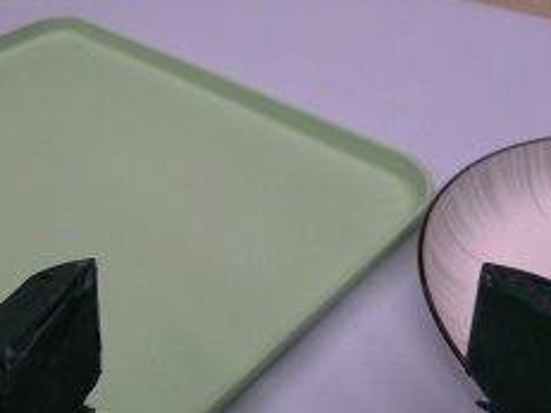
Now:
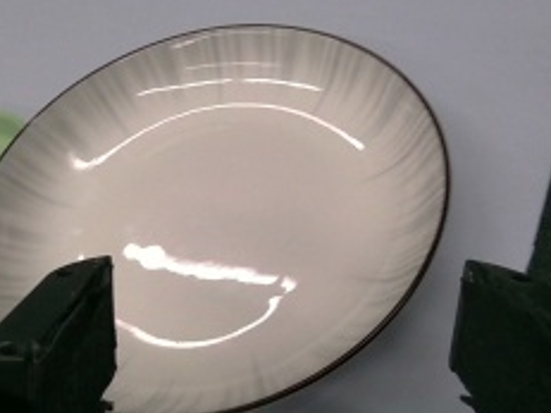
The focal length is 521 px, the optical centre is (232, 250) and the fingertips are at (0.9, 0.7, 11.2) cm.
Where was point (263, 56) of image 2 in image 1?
out of view
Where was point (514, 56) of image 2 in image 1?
out of view
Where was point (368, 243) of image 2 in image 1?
out of view
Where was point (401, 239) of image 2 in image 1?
out of view
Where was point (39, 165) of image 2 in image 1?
[463, 215]
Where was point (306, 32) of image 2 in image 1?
out of view
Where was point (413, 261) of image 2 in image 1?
out of view
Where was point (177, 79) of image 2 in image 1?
out of view
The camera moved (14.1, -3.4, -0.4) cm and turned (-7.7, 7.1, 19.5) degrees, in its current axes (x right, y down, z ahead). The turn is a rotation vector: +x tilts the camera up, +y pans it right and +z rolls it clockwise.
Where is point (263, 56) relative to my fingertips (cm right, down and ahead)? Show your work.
Same point in image 1: out of view, so can't triangulate
Depth ~ 23.4 cm
Right of the camera = (x - centre x) * depth / focal length = (263 - 232) * 23.4 / 521 = 1.4 cm
Down from the camera = (y - centre y) * depth / focal length = (56 - 250) * 23.4 / 521 = -8.7 cm
Offset = (right, down, depth) - fingertips = (1.4, -8.7, 23.4) - (0.9, 0.7, 11.2) = (0.5, -9.4, 12.2) cm
Between the fingers? no
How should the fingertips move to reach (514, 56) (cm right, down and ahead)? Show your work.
Same point in image 1: out of view, so can't triangulate
Depth ~ 23.4 cm
Right of the camera ~ 12.8 cm
Down from the camera ~ -8.8 cm
Offset = (right, down, depth) - fingertips = (12.8, -8.8, 23.4) - (0.9, 0.7, 11.2) = (11.9, -9.5, 12.2) cm
Between the fingers? no
